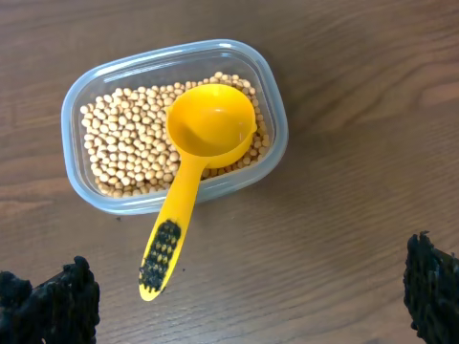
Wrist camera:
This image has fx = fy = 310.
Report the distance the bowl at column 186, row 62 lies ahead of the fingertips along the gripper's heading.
About 7.4 in, forward only.

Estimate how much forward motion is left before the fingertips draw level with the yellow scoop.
6.5 in.

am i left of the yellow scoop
nope

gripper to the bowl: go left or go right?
Should be left.

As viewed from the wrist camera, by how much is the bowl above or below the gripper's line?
A correction of 1.8 in up.

